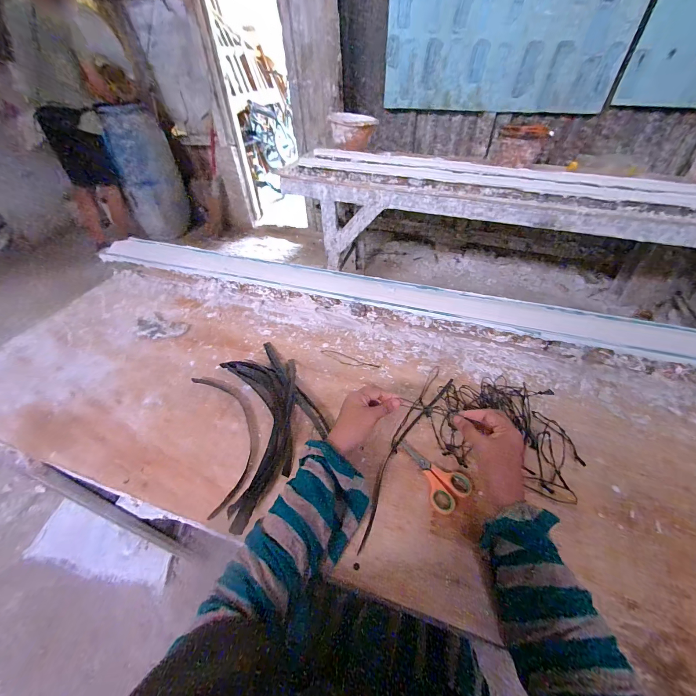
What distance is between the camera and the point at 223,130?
2291 millimetres

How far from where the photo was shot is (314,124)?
204.1 cm

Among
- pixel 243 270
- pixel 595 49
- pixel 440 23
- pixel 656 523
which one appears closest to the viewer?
pixel 656 523

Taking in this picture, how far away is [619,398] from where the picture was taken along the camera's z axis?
54.1cm

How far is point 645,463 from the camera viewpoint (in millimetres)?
460

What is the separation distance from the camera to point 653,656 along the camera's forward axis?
0.322m

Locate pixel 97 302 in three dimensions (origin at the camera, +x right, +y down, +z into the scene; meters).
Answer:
(-0.635, -0.114, 0.771)

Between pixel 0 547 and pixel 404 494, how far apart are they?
167.0cm

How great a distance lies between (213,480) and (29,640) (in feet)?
3.985

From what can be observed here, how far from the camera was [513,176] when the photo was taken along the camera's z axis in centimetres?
120.3

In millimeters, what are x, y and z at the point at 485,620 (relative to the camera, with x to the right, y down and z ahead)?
(156, 310, 341)

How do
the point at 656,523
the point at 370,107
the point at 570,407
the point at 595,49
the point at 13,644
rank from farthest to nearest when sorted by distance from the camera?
the point at 370,107 → the point at 595,49 → the point at 13,644 → the point at 570,407 → the point at 656,523

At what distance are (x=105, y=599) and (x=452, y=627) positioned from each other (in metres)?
1.244

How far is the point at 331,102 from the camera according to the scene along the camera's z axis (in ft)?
5.820

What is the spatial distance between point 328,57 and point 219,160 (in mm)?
1161

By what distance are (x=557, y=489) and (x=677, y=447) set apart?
231 millimetres

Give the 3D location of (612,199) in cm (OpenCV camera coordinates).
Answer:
(98.9, -55.3, 113.2)

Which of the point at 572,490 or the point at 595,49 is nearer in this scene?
the point at 572,490

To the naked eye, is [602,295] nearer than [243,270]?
No

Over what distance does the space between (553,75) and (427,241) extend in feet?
3.388

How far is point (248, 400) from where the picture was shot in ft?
1.796

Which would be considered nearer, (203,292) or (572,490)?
(572,490)

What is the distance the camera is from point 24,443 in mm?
512
